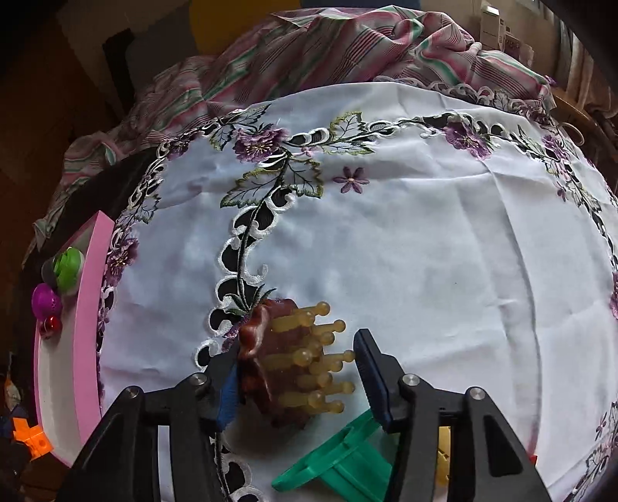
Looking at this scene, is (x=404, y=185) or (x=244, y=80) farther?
(x=244, y=80)

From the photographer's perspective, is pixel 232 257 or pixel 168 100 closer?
pixel 232 257

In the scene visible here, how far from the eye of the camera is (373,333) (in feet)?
0.45

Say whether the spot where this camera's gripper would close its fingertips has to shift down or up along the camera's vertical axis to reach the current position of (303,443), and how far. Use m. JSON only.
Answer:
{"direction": "down", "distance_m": 0.066}

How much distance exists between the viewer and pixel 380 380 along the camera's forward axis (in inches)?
3.10

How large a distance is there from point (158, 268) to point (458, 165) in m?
0.30

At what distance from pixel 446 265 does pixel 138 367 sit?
0.820ft

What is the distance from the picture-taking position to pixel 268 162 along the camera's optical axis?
0.711ft

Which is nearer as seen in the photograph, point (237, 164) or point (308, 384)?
point (308, 384)

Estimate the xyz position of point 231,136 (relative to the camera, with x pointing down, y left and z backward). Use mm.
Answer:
(-169, 91, -255)

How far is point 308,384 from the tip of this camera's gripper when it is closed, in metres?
0.04

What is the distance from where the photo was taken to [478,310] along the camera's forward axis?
12.5 centimetres

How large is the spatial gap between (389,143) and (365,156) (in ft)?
0.12

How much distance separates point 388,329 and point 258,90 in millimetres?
514

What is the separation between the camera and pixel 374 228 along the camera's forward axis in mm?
166

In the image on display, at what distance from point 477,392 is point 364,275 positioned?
0.340 feet

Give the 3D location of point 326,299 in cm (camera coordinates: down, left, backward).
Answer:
(1.9, -1.5, -15.1)

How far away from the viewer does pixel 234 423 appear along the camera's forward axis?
0.406ft

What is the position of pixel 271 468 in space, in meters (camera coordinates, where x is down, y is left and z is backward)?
(0.122, 0.020, -0.107)

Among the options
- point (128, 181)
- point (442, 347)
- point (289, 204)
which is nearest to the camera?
point (442, 347)

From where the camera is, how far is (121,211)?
24.5 cm

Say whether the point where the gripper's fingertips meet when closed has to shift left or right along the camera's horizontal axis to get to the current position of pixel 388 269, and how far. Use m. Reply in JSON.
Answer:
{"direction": "right", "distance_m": 0.055}

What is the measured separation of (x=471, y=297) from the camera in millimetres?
130

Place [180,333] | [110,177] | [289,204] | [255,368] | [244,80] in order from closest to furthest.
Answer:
[255,368] → [180,333] → [289,204] → [110,177] → [244,80]

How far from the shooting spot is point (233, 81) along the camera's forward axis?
407mm

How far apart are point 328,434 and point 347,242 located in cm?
12.8

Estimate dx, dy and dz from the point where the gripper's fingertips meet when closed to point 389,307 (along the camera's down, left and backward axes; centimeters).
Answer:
(-1.3, -5.3, -1.1)
